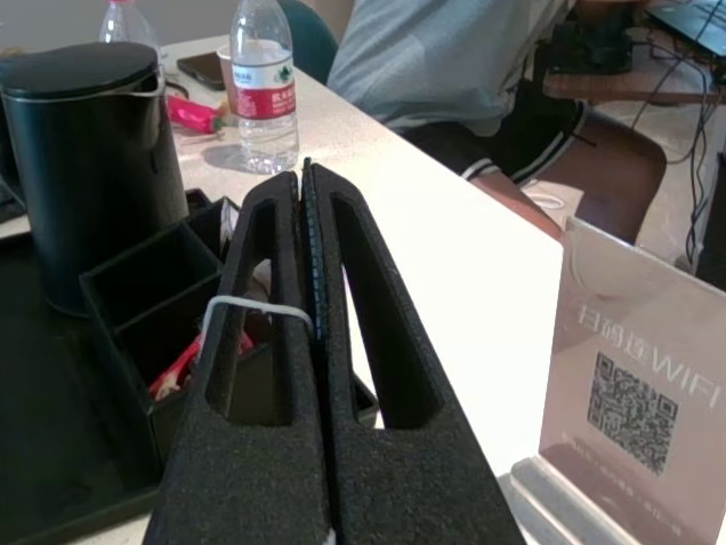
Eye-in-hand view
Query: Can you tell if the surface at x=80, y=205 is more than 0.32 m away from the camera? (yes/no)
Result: yes
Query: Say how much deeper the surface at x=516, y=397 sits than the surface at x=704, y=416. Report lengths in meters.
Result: 0.160
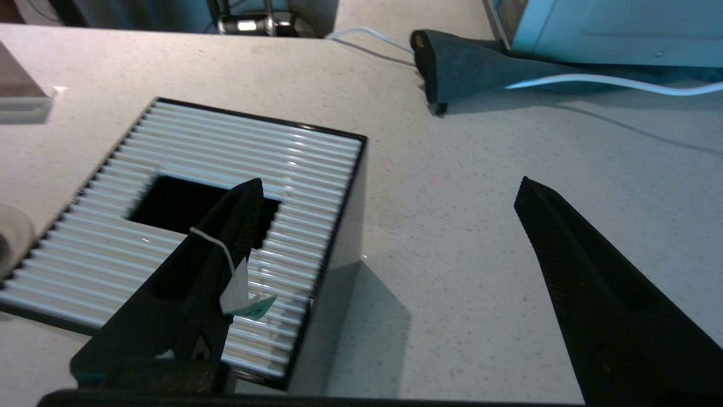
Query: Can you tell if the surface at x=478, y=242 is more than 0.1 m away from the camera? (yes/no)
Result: yes
